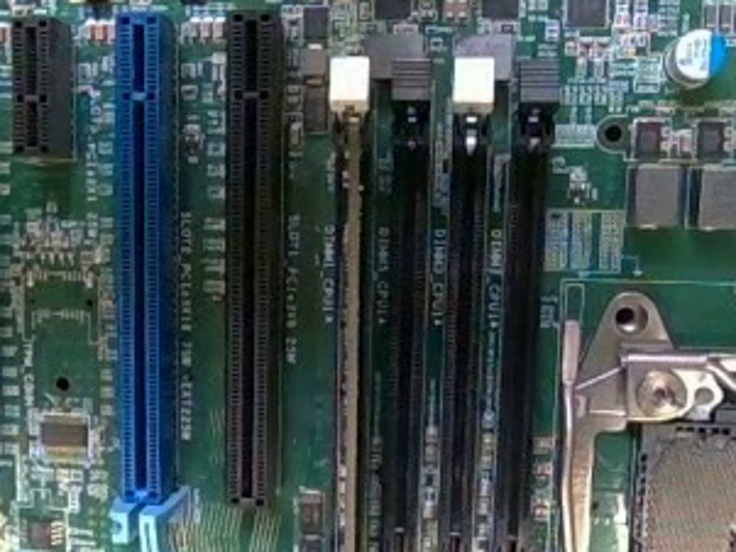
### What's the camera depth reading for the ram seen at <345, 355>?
18 centimeters

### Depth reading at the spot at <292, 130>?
18 centimeters

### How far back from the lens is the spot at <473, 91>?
16 centimeters

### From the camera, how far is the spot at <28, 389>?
19 centimeters

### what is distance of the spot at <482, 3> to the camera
18 centimeters

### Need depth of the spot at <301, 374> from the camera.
18 centimeters

